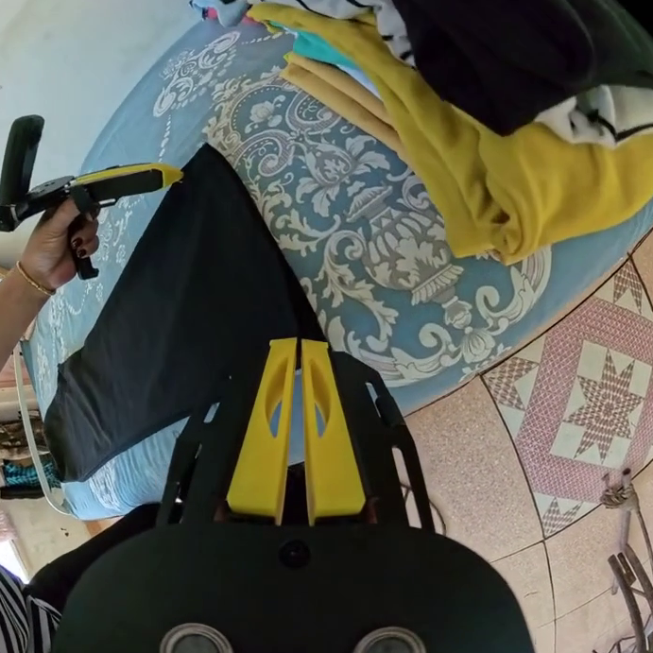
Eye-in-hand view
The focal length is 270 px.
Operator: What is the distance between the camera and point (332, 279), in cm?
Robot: 19.1 centimetres
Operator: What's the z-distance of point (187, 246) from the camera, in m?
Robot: 0.251 metres
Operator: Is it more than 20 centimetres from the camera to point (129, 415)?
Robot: Yes
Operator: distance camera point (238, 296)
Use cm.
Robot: 22.2 centimetres
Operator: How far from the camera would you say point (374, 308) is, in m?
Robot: 0.178 metres
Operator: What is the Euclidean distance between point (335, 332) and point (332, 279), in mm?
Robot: 38 millimetres
